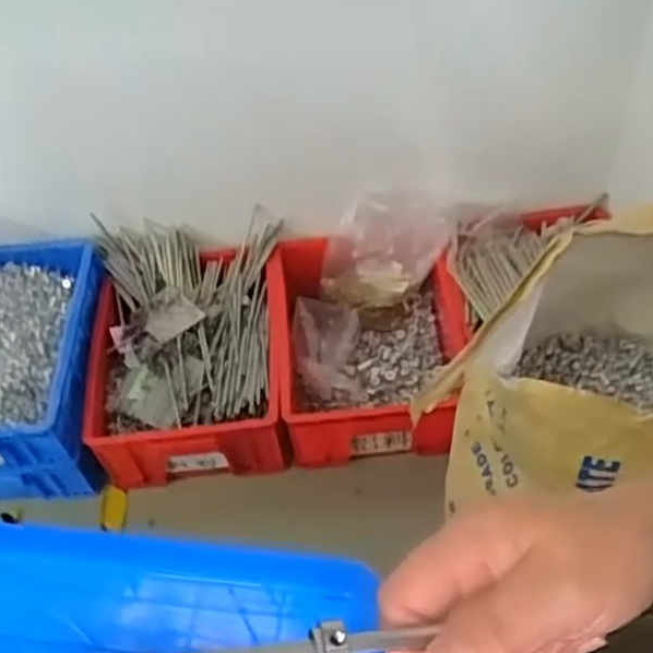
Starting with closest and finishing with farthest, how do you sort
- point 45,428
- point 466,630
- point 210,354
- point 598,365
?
point 466,630
point 598,365
point 45,428
point 210,354

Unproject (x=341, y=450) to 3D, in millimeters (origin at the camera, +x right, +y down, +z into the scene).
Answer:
(25, 208, 1341)

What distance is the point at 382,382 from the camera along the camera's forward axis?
1469 millimetres

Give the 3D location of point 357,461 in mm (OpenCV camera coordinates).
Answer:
(54, 233, 1380)

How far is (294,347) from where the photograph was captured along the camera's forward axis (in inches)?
59.94

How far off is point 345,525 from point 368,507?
0.054 meters

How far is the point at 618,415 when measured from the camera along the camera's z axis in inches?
27.68

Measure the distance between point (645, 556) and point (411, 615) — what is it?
88 mm

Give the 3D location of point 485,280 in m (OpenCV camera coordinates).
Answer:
(0.285, -0.080, 1.457)

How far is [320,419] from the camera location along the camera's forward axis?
1264mm

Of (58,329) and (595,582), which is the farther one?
(58,329)

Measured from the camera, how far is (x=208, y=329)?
57.05 inches

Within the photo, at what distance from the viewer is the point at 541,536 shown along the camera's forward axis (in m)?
0.277

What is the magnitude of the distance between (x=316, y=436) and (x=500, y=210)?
54.8 centimetres

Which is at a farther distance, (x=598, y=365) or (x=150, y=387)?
(x=150, y=387)

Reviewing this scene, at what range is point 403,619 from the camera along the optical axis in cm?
28.2

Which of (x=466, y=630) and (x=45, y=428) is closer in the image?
(x=466, y=630)

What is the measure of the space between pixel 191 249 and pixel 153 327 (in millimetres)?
175

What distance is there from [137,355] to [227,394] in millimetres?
185

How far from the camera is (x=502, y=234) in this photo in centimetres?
149.6

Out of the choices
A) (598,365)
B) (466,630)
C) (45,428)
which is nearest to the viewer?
(466,630)

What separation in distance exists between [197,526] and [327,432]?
303 millimetres

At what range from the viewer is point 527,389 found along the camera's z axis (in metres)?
0.742
